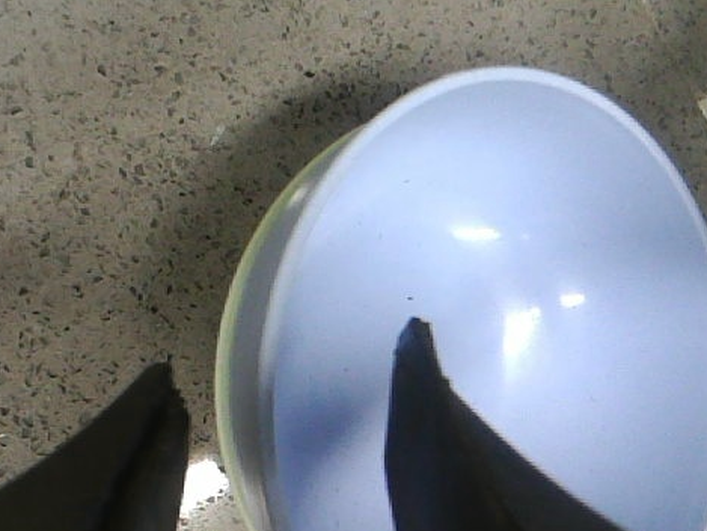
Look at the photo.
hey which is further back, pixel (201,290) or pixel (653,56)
pixel (653,56)
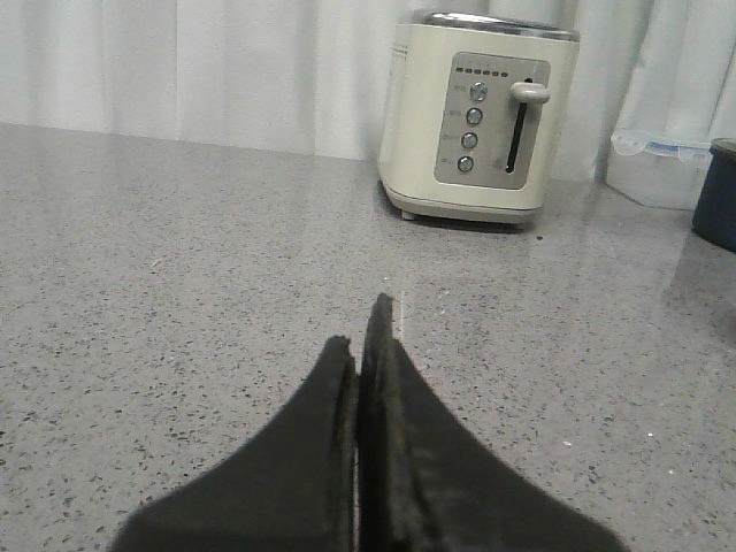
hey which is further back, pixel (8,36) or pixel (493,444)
pixel (8,36)
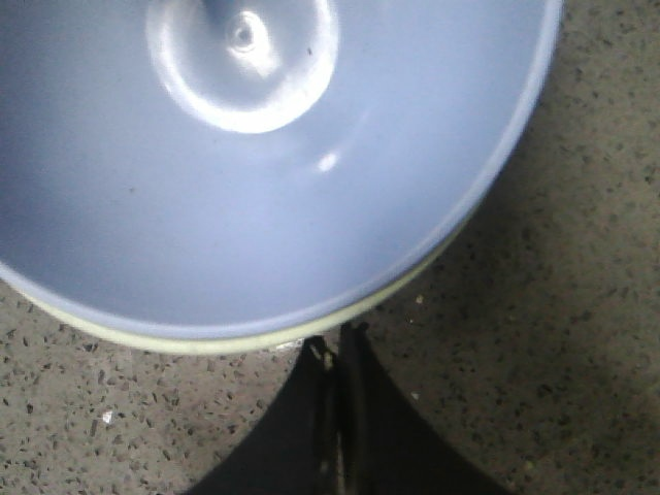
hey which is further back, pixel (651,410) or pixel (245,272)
pixel (651,410)
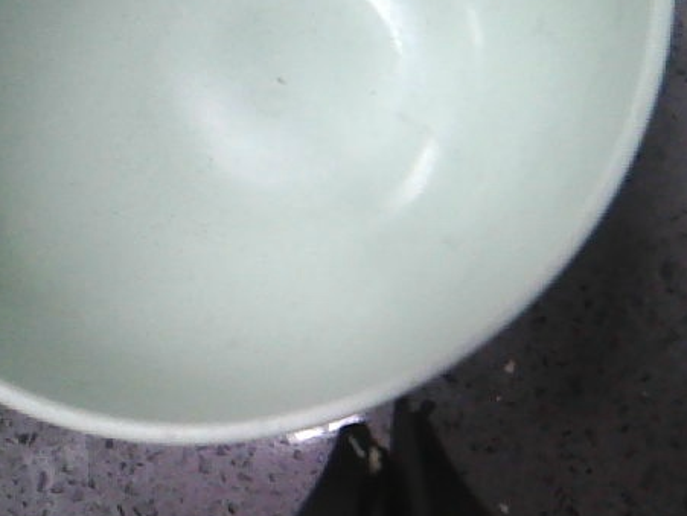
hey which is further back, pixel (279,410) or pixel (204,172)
pixel (204,172)
